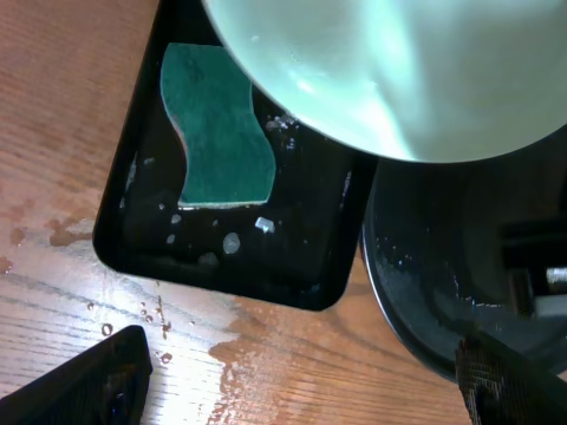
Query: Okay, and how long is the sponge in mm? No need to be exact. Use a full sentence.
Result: Lengthwise, the sponge comes in at around 116 millimetres.
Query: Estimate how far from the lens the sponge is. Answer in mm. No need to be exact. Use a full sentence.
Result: The sponge sits 277 millimetres from the camera.
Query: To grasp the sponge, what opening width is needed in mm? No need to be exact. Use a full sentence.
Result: A grasp on the sponge requires a jaw opening of about 59 millimetres.
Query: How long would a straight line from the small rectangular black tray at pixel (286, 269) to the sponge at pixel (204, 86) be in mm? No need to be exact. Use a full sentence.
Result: Measured in 3D, the distance from the small rectangular black tray at pixel (286, 269) to the sponge at pixel (204, 86) is 160 millimetres.
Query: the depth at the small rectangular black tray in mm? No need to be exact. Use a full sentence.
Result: The depth of the small rectangular black tray is 329 millimetres.
